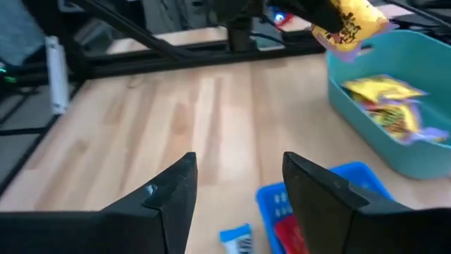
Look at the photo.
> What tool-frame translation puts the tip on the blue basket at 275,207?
Right: 4.2 cm, then down: 10.6 cm, then forward: 9.6 cm
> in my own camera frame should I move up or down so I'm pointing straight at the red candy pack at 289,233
Down
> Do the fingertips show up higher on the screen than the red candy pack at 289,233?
Yep
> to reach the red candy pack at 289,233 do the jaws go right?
Yep
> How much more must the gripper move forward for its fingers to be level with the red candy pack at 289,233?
7.8 cm
